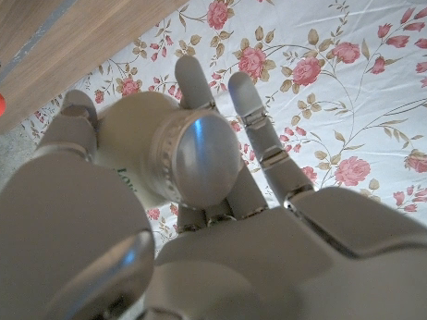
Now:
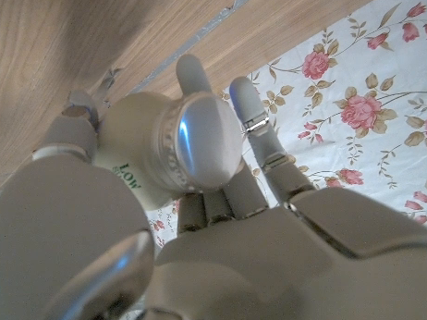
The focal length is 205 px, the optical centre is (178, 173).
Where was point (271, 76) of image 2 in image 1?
[181, 24]
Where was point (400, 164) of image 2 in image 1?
[277, 106]
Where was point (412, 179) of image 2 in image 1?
[284, 118]
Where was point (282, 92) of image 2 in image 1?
[192, 42]
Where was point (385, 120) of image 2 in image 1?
[268, 70]
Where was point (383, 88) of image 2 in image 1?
[266, 40]
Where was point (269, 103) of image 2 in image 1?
[182, 52]
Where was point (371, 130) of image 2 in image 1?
[259, 79]
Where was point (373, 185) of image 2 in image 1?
hidden
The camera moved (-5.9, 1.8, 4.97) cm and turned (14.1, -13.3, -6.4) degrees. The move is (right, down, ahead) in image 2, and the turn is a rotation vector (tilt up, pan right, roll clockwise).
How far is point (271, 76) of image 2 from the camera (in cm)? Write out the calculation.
Match in image 1: (181, 24)
Lens distortion: small, but non-square pixels can throw off triangulation
Depth by eye ≈ 45.9 cm
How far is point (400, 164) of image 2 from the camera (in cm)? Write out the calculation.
Match in image 1: (277, 106)
Lens distortion: small, but non-square pixels can throw off triangulation
Depth by eye ≈ 35.9 cm
